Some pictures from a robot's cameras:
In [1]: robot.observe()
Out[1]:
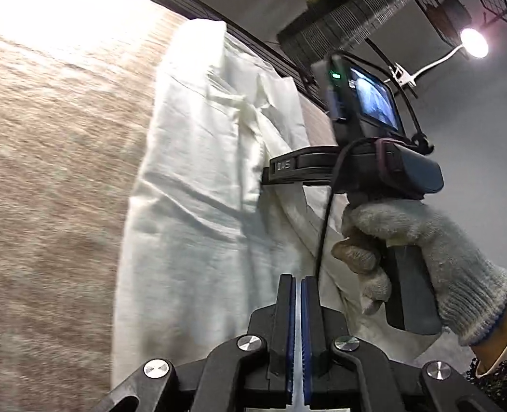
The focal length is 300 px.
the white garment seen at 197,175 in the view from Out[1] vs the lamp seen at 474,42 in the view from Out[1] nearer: The white garment.
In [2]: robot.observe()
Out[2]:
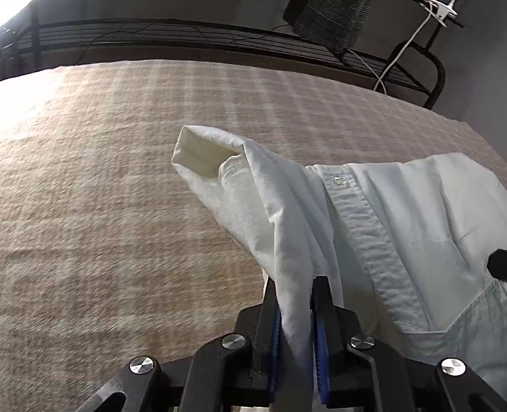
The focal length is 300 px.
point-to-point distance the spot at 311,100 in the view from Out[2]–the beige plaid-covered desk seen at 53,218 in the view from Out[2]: 376 millimetres.
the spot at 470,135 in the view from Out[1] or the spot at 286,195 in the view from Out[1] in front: The spot at 286,195 in the view from Out[1].
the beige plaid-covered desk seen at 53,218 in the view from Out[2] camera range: 218 millimetres.
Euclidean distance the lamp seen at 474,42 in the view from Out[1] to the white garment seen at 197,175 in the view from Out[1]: 1014 millimetres.
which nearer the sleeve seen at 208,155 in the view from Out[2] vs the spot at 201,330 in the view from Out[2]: The sleeve seen at 208,155 in the view from Out[2].
